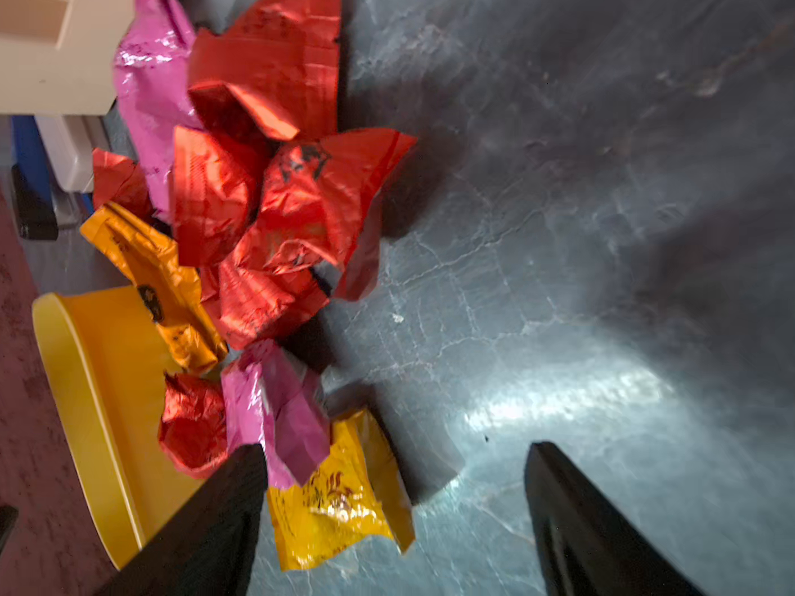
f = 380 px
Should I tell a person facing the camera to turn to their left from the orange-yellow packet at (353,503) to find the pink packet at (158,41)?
no
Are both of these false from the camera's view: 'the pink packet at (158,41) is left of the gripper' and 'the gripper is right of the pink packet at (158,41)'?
no
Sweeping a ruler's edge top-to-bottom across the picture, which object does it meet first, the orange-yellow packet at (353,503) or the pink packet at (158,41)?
the pink packet
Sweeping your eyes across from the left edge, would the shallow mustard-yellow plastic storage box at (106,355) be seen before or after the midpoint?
before
